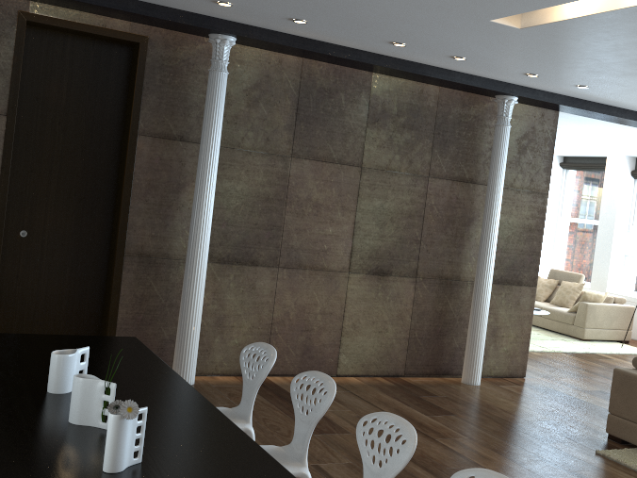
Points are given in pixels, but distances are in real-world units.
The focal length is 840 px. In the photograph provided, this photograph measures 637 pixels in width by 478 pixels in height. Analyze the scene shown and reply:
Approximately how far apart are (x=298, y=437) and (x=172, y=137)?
147 inches

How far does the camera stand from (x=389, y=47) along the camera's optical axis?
275 inches

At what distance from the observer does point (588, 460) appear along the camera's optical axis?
601 cm

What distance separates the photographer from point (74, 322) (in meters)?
7.16

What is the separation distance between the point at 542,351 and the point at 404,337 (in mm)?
3393

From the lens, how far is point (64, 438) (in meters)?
3.01

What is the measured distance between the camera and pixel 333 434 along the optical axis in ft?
19.8

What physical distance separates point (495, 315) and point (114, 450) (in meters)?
6.48

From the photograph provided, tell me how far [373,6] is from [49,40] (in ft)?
9.25

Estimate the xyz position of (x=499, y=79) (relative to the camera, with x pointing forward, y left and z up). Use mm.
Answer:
(7849, -1729, 1519)

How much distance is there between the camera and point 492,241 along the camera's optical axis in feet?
26.9

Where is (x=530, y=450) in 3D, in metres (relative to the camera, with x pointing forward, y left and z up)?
(6.13, -1.57, -1.57)

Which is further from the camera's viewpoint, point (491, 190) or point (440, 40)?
point (491, 190)

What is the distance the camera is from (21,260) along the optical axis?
6939 millimetres

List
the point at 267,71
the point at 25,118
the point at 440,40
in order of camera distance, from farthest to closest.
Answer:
the point at 267,71 > the point at 25,118 > the point at 440,40

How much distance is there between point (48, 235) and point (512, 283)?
4611 mm

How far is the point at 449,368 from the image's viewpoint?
850 cm

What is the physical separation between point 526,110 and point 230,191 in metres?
3.32

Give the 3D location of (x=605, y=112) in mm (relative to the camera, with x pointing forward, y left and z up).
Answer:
(8503, -2989, 1317)

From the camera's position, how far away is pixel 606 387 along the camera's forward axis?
8870mm

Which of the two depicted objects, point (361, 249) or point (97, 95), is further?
point (361, 249)

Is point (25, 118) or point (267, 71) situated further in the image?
point (267, 71)

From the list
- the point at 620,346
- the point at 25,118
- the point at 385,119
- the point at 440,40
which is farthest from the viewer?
the point at 620,346
